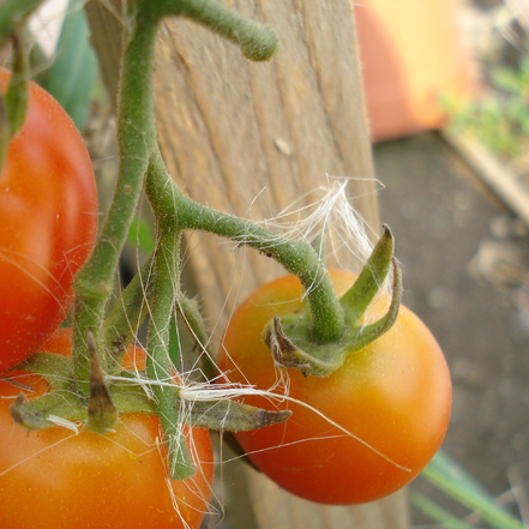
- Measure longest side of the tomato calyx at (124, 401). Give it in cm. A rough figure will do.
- ~3 cm.
